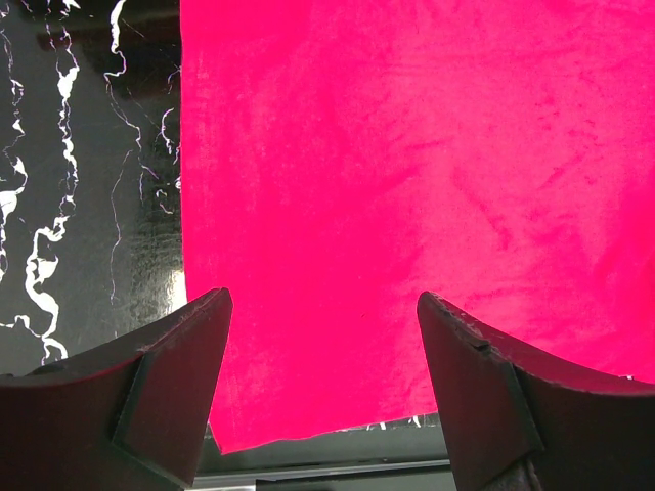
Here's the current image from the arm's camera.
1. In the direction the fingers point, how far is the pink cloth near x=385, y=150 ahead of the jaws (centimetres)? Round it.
Ignoring sideways offset, the pink cloth near x=385, y=150 is ahead of the fingertips along the tool axis by 23 centimetres.
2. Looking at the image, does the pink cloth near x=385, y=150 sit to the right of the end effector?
Yes
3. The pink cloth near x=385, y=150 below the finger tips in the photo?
No.
